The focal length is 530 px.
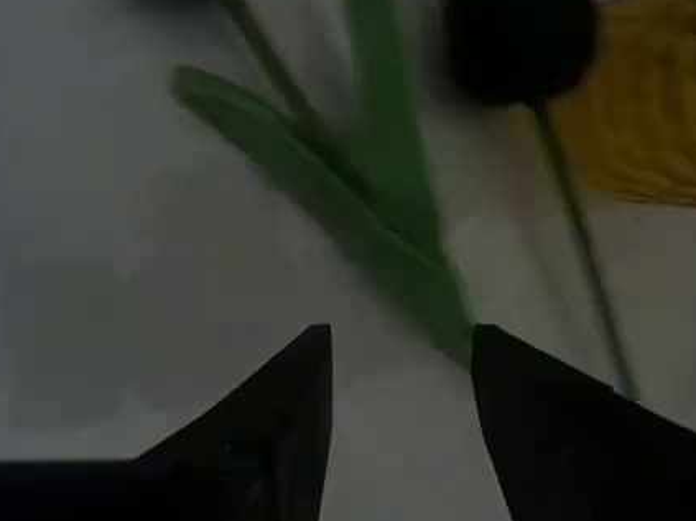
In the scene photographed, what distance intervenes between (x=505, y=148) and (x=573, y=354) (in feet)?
0.218

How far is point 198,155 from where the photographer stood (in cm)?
12.9

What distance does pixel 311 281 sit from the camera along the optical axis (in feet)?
0.456

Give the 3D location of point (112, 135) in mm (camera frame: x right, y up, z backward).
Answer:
(-55, 29, -124)

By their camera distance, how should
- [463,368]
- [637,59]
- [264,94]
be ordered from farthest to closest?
[463,368]
[264,94]
[637,59]

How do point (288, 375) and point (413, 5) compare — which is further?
point (413, 5)

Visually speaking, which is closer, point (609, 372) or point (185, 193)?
point (185, 193)

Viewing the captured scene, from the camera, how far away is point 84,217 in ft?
0.408

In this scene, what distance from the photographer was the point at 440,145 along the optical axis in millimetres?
144

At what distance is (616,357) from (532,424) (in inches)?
4.23

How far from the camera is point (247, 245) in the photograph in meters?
0.134

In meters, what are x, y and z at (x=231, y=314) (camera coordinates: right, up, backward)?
(-0.029, -0.014, -0.135)

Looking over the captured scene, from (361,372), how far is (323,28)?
90mm

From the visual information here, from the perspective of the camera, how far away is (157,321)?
13.1cm

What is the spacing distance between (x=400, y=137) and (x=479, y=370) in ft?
0.195

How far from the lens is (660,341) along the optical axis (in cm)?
17.0

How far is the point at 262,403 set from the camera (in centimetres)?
7.0

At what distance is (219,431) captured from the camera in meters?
0.063

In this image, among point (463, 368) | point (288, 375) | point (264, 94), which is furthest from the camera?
point (463, 368)

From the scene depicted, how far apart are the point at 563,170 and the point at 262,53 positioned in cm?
8.2

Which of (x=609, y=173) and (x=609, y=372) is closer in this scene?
(x=609, y=173)

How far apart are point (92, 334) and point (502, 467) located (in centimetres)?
9.6

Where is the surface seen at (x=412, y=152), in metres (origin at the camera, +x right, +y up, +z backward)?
(0.015, 0.026, -0.128)
